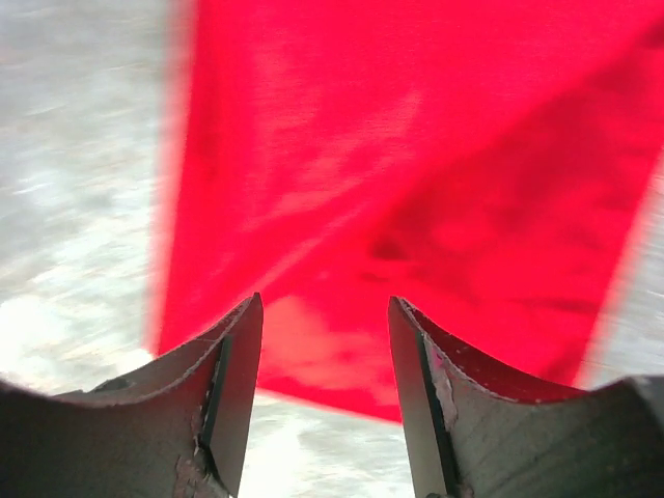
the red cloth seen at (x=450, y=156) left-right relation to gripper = Right.
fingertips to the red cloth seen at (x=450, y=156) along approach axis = 83 mm.
